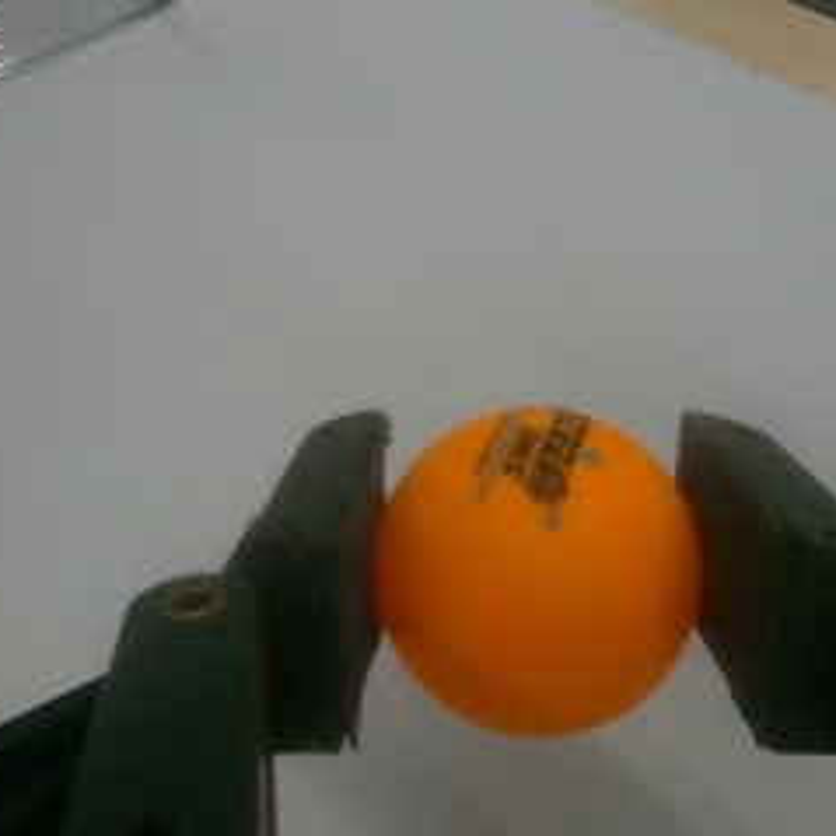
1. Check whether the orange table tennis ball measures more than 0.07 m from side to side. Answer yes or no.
no
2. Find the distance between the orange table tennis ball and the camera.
0.069 m
